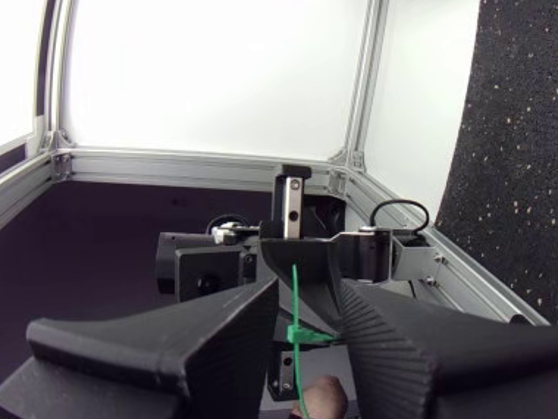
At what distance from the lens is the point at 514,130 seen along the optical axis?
12.86 inches

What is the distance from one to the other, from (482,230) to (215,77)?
63.2 cm

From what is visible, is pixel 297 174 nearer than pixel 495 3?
Yes

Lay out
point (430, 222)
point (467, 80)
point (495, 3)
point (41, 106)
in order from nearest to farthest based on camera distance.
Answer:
point (495, 3)
point (467, 80)
point (430, 222)
point (41, 106)

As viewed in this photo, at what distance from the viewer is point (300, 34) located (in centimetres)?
70.6

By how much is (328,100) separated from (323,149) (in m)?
0.12

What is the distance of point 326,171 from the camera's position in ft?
2.65

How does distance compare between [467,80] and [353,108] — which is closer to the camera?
[467,80]

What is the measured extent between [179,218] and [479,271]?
9.366 feet

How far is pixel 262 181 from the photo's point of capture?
790 mm

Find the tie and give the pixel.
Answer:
(295, 319)

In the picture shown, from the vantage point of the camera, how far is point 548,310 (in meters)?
0.26

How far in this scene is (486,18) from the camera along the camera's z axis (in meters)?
0.35

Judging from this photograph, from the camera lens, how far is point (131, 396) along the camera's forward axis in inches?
1.54

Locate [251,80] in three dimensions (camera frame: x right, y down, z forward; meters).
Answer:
(-0.068, -0.299, 0.735)

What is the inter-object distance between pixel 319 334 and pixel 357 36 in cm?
77.7

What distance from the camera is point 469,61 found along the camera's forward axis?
0.41m

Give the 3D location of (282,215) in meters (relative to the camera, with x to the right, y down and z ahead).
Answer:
(0.002, 0.004, 0.218)
